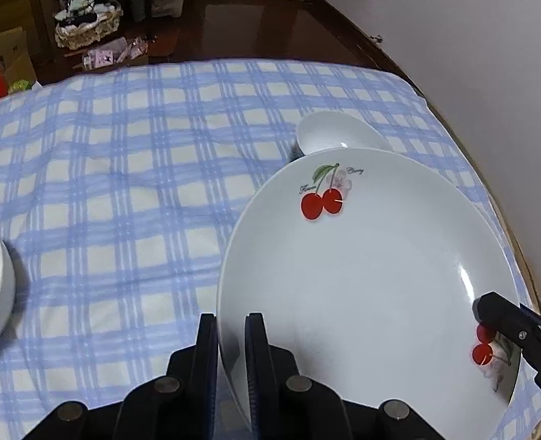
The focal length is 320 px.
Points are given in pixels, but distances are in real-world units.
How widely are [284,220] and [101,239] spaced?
206 millimetres

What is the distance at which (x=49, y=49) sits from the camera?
94.4 centimetres

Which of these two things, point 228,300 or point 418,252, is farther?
point 418,252

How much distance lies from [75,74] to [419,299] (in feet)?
4.307

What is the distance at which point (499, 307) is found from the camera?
0.497 ft

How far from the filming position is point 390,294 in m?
0.177

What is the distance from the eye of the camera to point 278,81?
0.450 m

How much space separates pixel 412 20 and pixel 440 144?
114.7 centimetres

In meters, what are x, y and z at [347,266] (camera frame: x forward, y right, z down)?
(0.178, 0.045, 0.026)

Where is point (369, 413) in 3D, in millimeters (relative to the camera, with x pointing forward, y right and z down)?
(72, 29, 52)

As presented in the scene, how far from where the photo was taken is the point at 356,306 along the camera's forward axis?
17.0 centimetres

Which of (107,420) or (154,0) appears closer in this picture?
(107,420)

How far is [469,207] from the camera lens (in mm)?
179

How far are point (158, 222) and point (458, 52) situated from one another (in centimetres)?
137.1

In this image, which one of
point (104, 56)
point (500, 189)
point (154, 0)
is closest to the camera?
point (104, 56)

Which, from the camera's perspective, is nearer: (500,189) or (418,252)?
(418,252)

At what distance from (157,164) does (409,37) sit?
146.8cm

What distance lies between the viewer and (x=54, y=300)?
9.19 inches

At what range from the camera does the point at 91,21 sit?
891mm

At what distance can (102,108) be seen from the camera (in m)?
0.363

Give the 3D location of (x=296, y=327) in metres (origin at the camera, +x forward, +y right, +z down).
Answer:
(0.153, 0.014, 0.054)

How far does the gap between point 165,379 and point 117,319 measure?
208 millimetres

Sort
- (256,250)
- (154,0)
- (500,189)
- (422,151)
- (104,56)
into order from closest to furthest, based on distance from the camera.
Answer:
(256,250) → (422,151) → (104,56) → (500,189) → (154,0)
